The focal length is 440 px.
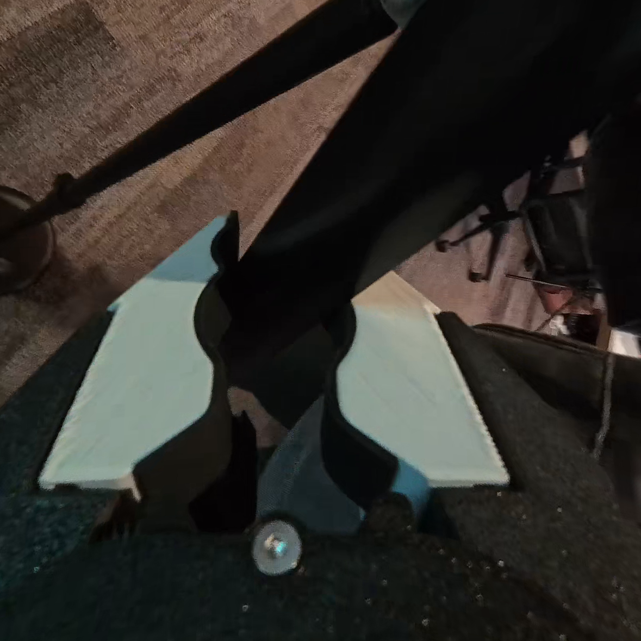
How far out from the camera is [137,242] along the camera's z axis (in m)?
1.128

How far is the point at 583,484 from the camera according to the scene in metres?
0.070

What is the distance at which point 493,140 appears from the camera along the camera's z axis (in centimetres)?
7.2

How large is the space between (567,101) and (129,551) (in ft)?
0.281

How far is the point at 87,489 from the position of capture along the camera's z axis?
0.062 m

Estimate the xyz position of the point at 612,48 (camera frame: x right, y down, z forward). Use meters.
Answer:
(0.040, -0.039, 0.061)

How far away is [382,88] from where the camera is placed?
7.6cm

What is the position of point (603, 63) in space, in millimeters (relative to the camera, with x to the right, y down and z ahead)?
(40, -37, 62)

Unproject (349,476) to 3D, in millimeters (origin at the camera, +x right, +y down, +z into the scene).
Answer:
(4, 26, 80)

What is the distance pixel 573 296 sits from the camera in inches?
121.62

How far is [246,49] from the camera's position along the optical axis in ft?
4.327

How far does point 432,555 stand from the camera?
0.056 metres

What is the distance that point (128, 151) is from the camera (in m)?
0.331

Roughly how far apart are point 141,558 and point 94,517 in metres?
0.011
